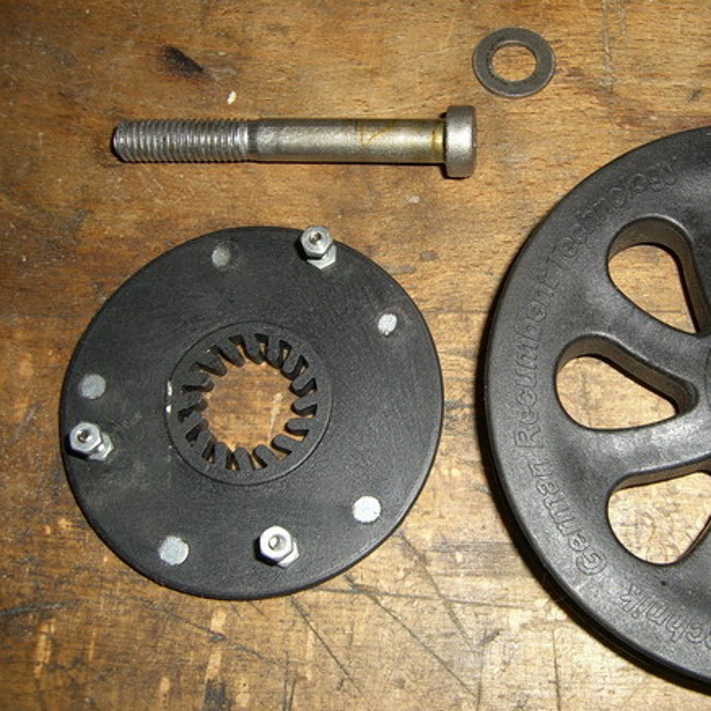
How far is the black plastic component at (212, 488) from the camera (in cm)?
19.8
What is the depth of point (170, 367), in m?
0.196
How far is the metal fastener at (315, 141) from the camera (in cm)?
20.9
